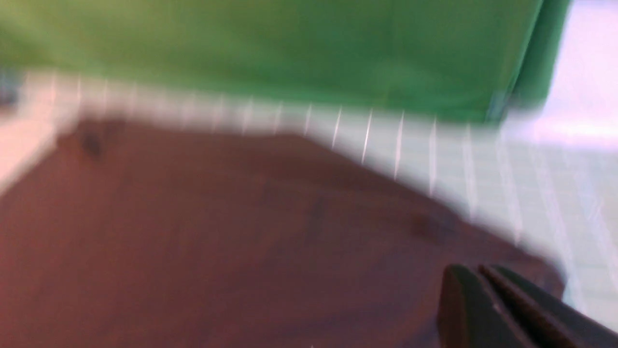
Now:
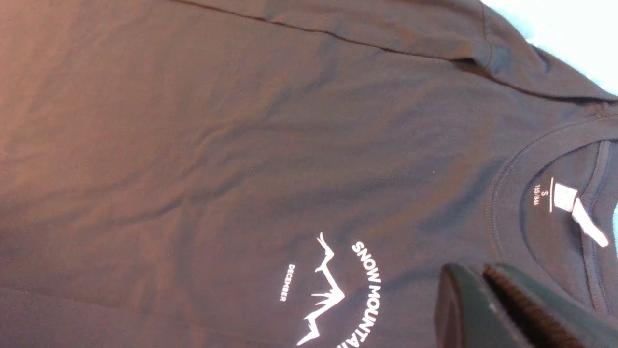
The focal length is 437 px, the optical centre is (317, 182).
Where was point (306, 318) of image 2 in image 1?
out of view
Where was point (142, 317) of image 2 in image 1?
out of view
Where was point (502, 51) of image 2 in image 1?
[447, 224]
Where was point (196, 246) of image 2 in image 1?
out of view
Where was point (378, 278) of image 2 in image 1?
out of view
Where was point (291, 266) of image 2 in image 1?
out of view
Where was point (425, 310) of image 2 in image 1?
out of view
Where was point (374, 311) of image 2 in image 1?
out of view
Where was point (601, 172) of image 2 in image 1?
hidden
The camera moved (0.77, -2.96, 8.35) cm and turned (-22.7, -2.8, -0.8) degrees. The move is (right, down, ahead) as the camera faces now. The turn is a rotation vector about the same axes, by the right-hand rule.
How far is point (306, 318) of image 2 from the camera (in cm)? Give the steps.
In image 1: out of view, so can't triangulate
Depth by eye ≈ 33.2 cm
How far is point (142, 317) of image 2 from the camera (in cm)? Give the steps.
In image 1: out of view, so can't triangulate
Depth by eye ≈ 33.4 cm
